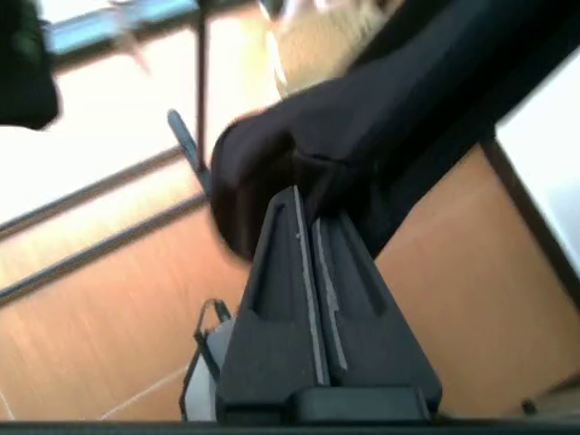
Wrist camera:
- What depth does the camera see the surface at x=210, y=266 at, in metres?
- The surface at x=210, y=266 sits about 1.20 m away.
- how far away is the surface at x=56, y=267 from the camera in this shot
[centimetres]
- It's 110 cm away.
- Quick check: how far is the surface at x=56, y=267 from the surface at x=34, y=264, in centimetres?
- roughly 6 cm
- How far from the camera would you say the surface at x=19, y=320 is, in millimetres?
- 1061 mm, roughly.
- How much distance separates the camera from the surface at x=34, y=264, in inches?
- 43 in or so.
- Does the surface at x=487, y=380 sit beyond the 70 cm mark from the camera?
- Yes.
